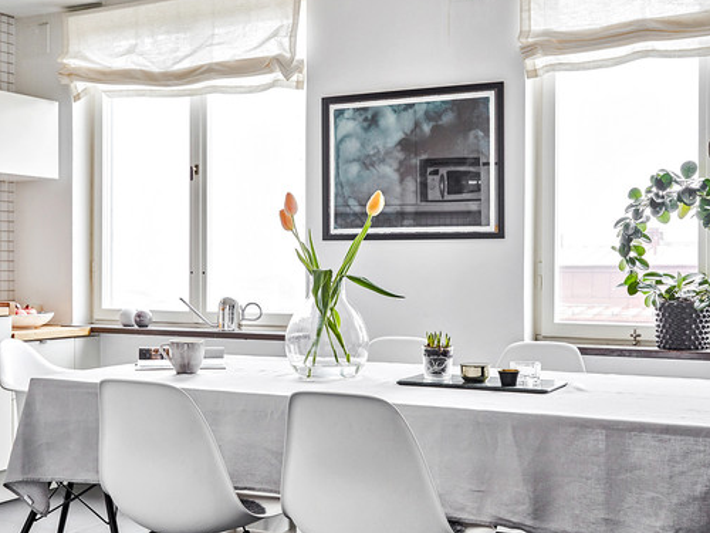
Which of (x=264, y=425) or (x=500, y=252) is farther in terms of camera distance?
(x=500, y=252)

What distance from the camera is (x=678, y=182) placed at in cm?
396

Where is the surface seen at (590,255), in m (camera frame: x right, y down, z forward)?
(1.05, -0.05, 4.30)

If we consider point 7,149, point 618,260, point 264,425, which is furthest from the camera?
point 7,149

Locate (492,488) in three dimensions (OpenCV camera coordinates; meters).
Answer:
(0.35, 0.56, 2.43)

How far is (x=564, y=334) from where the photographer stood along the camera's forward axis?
4.33 m

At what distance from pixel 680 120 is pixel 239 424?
2.43 metres

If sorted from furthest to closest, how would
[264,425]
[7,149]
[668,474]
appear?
[7,149]
[264,425]
[668,474]

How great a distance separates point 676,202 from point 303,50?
1.99 m

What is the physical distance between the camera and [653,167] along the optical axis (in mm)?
4156

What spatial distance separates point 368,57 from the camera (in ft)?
15.4

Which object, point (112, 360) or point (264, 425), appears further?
point (112, 360)

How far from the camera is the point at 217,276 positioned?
519 cm

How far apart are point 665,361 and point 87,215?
10.9ft

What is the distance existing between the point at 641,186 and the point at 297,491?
2468 mm

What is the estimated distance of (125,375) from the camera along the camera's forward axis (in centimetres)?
325

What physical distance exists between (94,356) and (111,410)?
2.94 metres

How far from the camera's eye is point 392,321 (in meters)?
4.63

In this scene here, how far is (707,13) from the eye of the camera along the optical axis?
3.92m

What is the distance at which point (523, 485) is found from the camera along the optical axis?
7.84ft

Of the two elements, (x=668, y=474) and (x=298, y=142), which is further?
(x=298, y=142)

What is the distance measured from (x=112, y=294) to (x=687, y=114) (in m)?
3.25

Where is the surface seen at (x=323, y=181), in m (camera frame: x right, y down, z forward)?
(-0.16, -0.42, 4.81)
